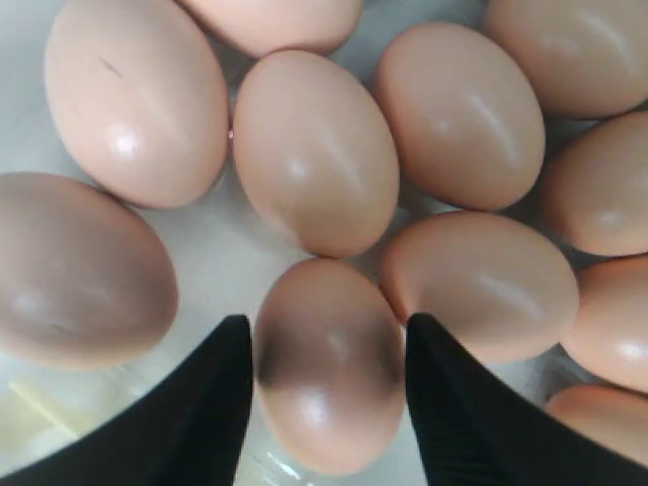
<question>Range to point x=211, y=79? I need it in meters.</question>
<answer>That's 0.121 m.</answer>
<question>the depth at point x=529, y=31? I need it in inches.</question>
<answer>Roughly 5.5 in from the viewpoint.</answer>
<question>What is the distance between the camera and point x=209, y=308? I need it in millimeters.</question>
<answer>About 161 mm.</answer>
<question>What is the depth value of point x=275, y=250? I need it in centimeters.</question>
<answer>About 16.5 cm.</answer>
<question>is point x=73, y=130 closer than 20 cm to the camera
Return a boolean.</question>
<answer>true</answer>
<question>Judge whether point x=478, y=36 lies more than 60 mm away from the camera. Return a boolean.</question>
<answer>true</answer>
